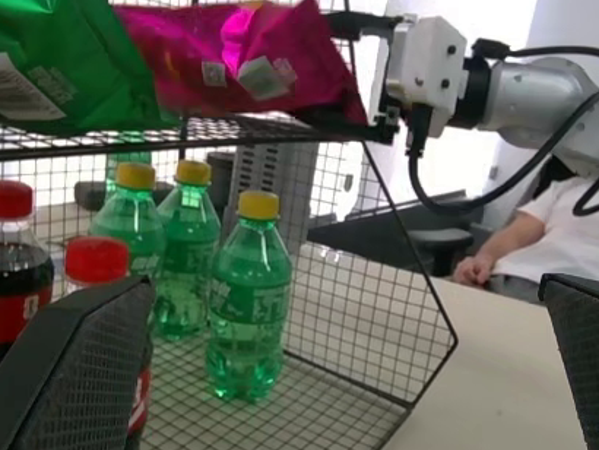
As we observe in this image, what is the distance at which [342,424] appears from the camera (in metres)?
0.42

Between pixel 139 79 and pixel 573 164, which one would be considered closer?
pixel 139 79

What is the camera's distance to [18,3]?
167 millimetres

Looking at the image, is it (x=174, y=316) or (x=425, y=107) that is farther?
(x=174, y=316)

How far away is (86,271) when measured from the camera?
26.7 centimetres

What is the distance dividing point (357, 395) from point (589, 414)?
15.42 inches

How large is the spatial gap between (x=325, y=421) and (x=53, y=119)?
11.96 inches

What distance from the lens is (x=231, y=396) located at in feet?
1.41

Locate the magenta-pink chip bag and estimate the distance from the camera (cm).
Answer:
(244,57), 26.1 cm

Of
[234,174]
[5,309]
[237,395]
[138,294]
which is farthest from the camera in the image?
[234,174]

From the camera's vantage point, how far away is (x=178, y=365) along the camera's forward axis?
1.523 feet

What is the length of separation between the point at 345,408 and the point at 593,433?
1.232ft

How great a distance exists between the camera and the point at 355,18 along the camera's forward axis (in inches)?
15.05

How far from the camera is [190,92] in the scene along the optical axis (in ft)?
0.88

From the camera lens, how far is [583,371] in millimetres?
88

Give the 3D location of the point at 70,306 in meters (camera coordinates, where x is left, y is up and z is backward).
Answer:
(0.032, -0.012, -0.080)

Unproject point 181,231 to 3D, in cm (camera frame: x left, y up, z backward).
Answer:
(9.5, -0.6, -46.2)

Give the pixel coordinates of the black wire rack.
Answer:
(390, 349)

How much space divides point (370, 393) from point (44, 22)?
381 mm
